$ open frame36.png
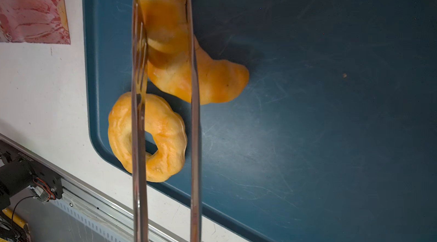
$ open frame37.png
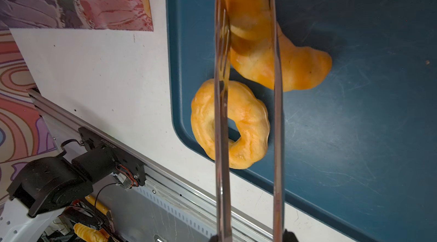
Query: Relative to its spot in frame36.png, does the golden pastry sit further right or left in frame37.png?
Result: Right
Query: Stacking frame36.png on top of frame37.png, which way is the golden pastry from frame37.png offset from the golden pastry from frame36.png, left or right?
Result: Right
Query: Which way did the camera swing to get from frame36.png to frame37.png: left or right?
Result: Left
